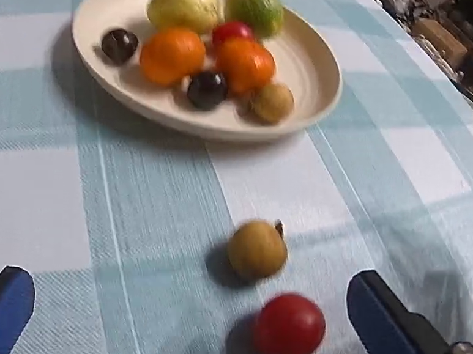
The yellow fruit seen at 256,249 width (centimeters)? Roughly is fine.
My estimate is 3 cm.

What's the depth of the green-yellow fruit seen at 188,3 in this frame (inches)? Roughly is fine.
It's 11 in away.

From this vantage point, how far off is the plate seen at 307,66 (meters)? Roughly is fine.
Maybe 0.34 m.

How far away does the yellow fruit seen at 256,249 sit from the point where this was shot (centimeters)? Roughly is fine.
The camera is 19 cm from the yellow fruit seen at 256,249.

